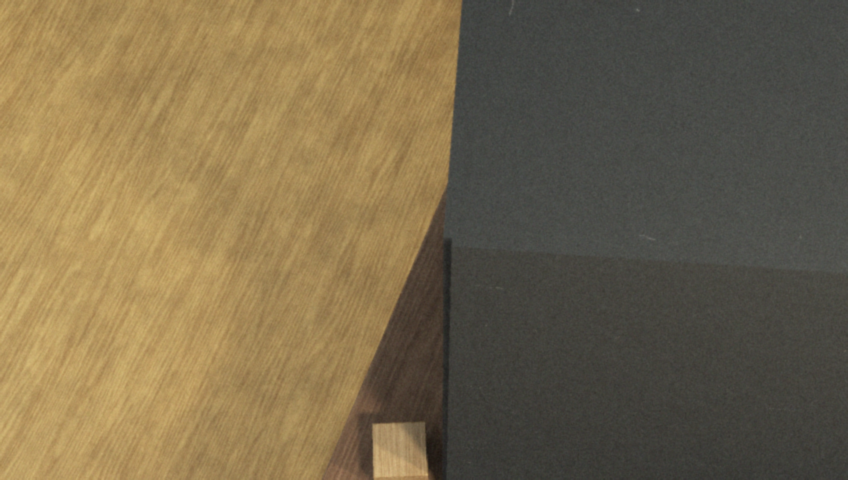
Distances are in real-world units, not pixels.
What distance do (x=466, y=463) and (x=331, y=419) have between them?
863mm

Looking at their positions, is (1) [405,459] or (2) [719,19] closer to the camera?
(2) [719,19]

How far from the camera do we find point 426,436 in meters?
1.006

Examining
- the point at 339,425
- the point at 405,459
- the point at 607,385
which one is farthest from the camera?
the point at 339,425

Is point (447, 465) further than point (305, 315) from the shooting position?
No

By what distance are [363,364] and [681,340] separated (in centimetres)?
124.0

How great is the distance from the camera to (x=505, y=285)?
504 mm

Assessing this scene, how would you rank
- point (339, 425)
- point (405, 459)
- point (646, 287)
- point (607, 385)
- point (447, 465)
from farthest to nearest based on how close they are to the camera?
1. point (339, 425)
2. point (405, 459)
3. point (447, 465)
4. point (607, 385)
5. point (646, 287)

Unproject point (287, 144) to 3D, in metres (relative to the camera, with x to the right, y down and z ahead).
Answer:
(-0.235, -0.164, 1.918)

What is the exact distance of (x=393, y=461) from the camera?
99.7 cm

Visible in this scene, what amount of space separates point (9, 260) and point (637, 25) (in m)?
1.557

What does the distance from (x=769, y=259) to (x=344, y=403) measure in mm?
1334

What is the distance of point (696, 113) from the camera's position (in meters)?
0.488

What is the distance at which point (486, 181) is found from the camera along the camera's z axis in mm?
477

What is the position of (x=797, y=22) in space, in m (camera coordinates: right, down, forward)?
(0.169, -0.098, 0.504)

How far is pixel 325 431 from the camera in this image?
1729mm

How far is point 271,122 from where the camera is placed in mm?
1935

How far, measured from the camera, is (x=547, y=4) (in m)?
0.510

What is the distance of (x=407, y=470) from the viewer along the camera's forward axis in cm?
99.3

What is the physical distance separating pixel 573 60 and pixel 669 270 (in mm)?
104

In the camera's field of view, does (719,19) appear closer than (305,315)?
Yes

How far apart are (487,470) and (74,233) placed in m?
1.156

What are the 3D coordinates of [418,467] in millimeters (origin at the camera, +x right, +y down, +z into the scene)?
(-5, 203, 994)
